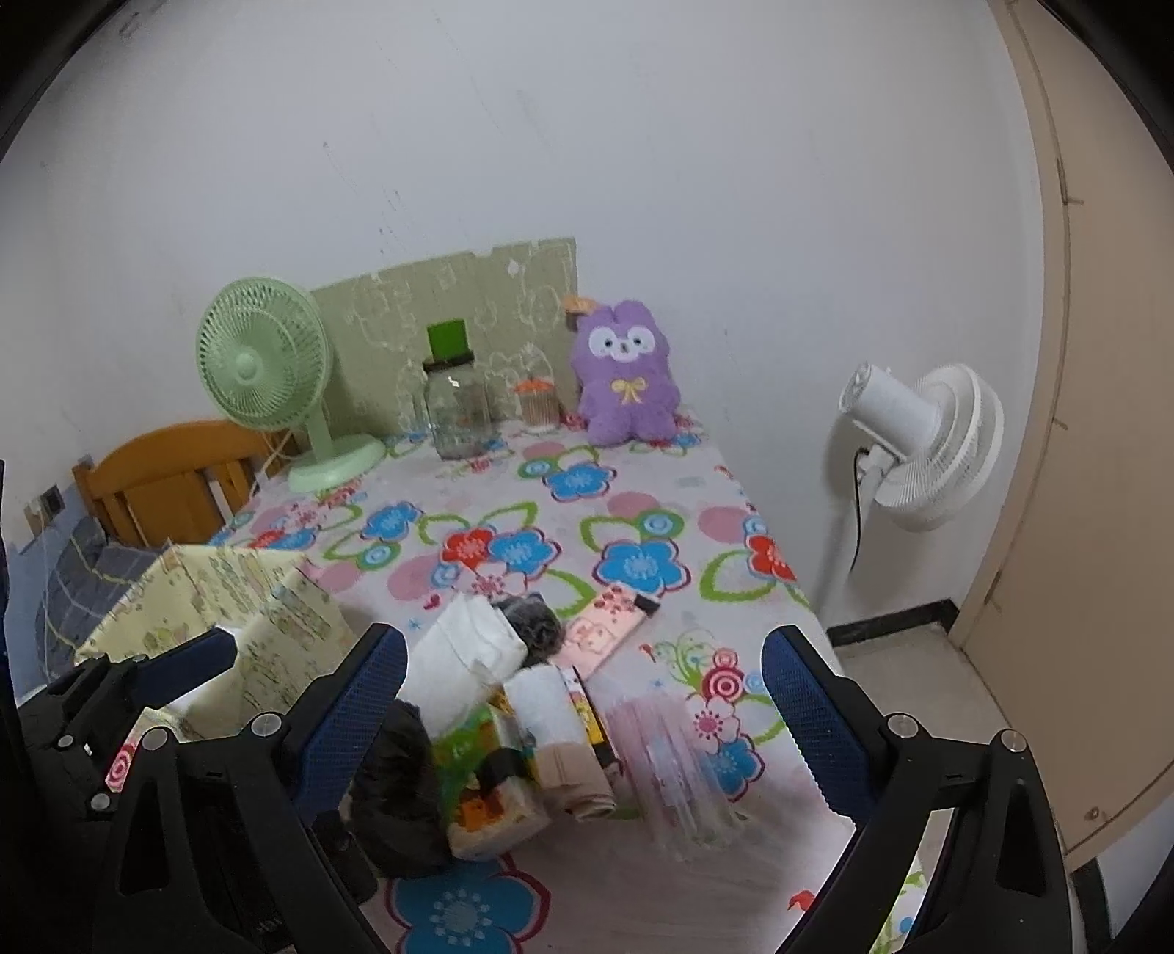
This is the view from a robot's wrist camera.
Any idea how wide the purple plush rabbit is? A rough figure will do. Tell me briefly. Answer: 12 cm
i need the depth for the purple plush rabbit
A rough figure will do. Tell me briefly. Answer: Depth: 58 cm.
